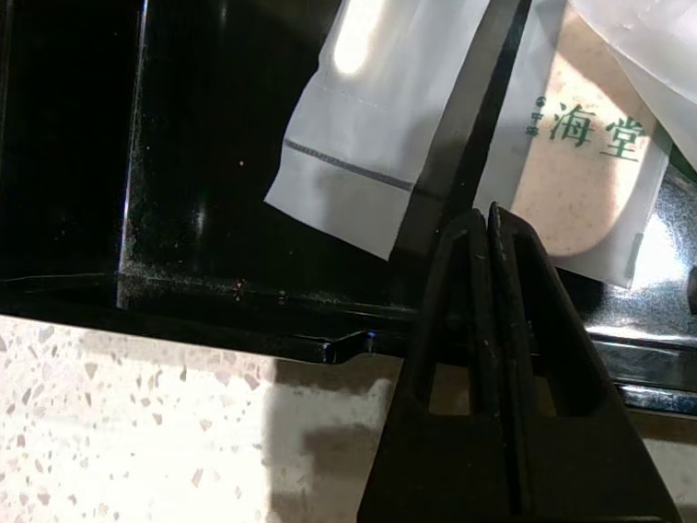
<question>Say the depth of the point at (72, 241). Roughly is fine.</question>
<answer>16 cm</answer>
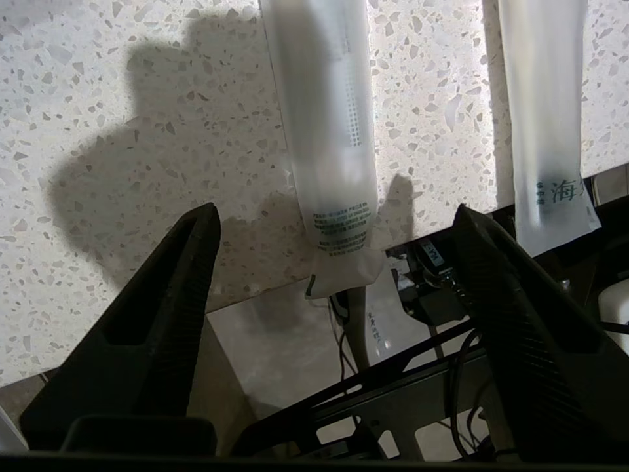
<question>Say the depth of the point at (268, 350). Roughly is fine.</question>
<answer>125 cm</answer>
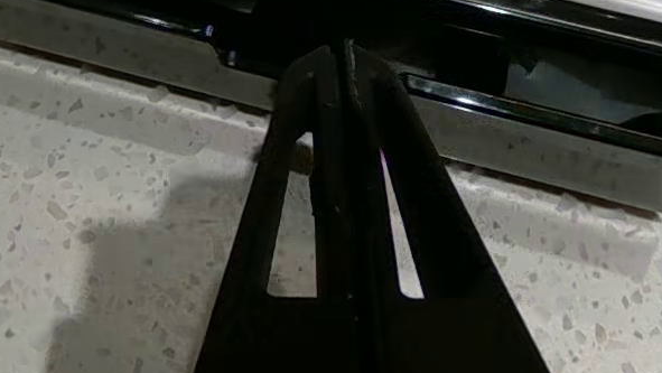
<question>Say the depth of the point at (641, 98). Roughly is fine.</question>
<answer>18 cm</answer>
